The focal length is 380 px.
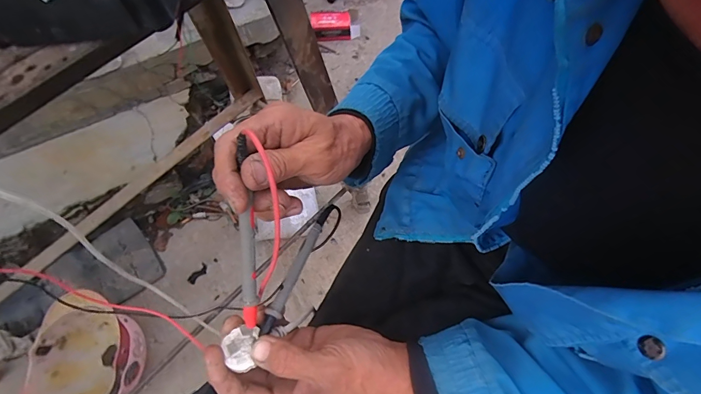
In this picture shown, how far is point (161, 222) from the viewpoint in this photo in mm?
1082

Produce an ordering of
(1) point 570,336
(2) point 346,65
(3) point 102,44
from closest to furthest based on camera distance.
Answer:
(1) point 570,336
(3) point 102,44
(2) point 346,65

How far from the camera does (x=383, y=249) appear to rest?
0.448 m

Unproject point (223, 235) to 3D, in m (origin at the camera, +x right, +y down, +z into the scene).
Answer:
(-0.364, 0.111, 1.081)

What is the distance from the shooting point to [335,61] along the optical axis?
1398 millimetres

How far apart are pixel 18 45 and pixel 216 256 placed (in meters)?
0.727

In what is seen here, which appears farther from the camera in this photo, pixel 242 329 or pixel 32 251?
pixel 32 251

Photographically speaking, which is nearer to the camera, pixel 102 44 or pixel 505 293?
pixel 505 293

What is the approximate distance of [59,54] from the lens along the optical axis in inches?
16.31

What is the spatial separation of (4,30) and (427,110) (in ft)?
1.463

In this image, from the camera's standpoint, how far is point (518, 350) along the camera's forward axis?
0.325 meters

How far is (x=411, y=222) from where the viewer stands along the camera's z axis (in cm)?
44.0

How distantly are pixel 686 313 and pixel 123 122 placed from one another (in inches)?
50.01

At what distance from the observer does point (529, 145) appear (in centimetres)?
23.6

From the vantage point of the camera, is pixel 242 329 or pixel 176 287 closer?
pixel 242 329

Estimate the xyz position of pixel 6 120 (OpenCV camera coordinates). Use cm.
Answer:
(-38.1, -8.5, 41.7)

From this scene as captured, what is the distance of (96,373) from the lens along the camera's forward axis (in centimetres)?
92.2

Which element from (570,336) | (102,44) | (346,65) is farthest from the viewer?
(346,65)

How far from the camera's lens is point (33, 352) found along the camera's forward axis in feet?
2.756

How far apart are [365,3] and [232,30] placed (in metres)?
0.900

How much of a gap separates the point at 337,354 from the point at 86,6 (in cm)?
39.9

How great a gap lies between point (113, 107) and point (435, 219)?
1.084 metres

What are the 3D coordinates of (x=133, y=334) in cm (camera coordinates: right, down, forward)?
(-48.5, 30.7, 84.3)
